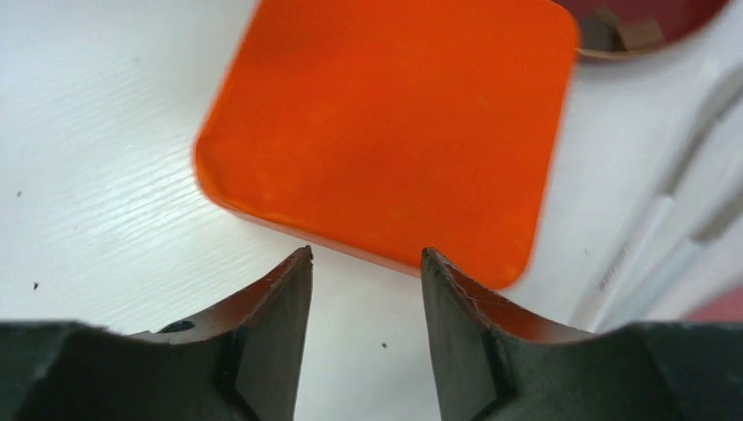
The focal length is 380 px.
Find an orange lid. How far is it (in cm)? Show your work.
Position in the image: (375, 144)
Edges: (232, 67), (551, 152)
Size in the image = sqrt((551 - 232)^2 + (152 - 67)^2) = 330 px
Actual size ≈ 17.7 cm
Distance = focal length * actual size / size in the image = 380 * 17.7 / 330 = 20.4 cm
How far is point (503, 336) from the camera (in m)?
0.06
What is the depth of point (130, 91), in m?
0.25
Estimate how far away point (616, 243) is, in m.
0.28
